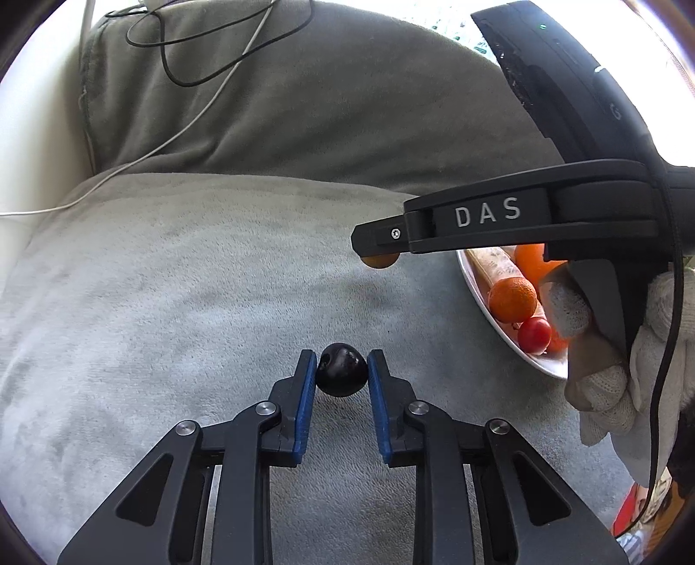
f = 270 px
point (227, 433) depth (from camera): 0.071m.
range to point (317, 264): 0.184m.
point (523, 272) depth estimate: 0.199m.
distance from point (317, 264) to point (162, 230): 0.125m.
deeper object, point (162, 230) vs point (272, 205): Point (272, 205).
